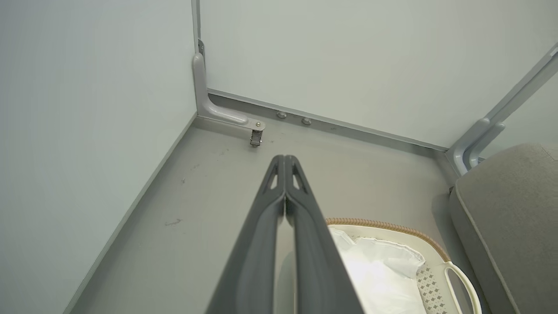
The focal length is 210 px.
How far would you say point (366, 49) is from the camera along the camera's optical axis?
58.2 cm

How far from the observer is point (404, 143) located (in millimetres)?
884

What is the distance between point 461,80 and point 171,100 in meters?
0.798

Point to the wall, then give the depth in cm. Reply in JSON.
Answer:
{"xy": [86, 130], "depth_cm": 26.3}

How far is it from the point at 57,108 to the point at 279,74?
1.772 ft

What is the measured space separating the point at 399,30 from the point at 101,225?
76.9 cm

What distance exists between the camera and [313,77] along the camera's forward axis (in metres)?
0.656

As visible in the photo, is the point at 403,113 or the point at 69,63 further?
the point at 403,113

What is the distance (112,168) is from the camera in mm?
328

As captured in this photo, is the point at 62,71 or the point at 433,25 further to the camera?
the point at 433,25

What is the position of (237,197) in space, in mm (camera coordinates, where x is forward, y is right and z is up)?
(558, -111, -125)

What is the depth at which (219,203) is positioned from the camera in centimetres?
53.6

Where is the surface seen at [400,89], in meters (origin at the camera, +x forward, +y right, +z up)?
(0.651, 0.376, 0.189)

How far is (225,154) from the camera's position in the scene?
649 millimetres

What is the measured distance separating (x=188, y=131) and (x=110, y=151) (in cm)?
37.0

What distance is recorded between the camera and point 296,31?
568 mm

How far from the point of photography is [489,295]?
0.450 meters

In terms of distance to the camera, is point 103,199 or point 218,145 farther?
point 218,145
